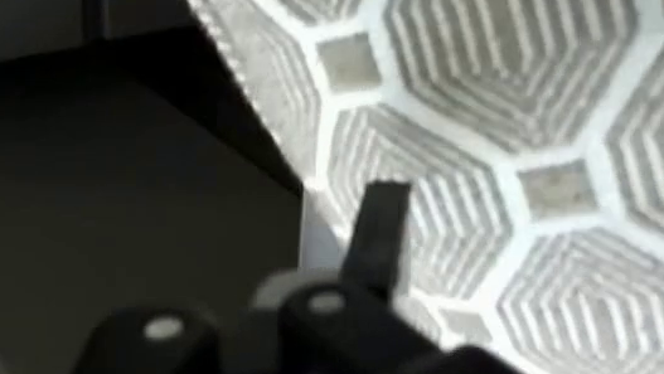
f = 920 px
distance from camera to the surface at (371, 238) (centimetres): 13.5
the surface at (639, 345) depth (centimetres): 17.1
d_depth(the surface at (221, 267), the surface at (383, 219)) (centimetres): 84.9
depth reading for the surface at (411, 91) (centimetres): 16.5
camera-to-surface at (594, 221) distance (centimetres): 16.2
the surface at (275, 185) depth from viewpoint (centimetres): 114.0
